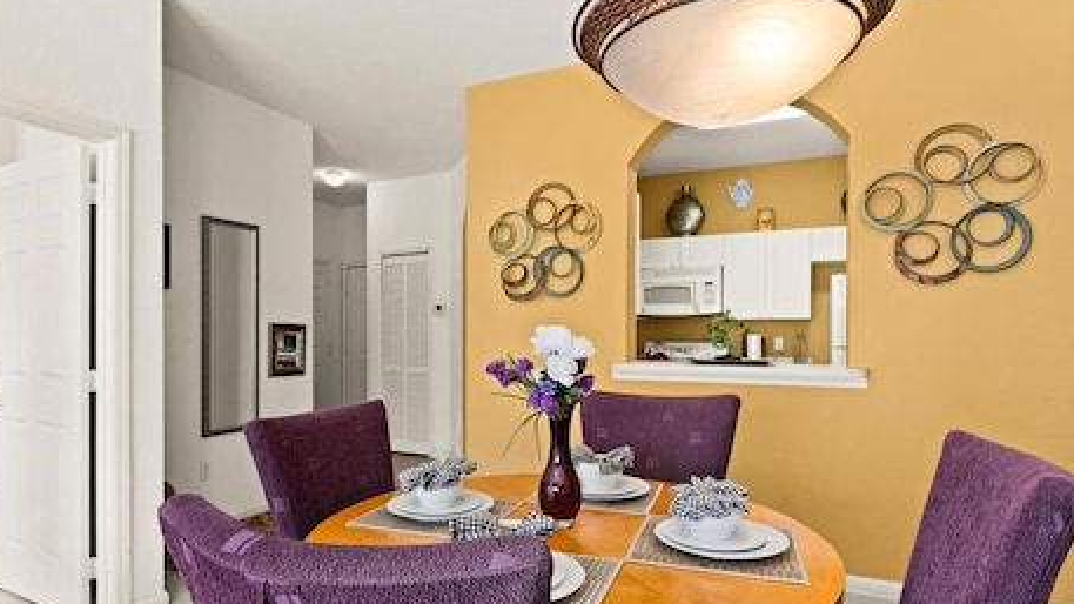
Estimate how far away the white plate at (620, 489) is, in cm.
178.5
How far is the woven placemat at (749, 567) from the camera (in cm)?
129.5
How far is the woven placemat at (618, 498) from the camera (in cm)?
172.5
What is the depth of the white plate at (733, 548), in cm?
135.9
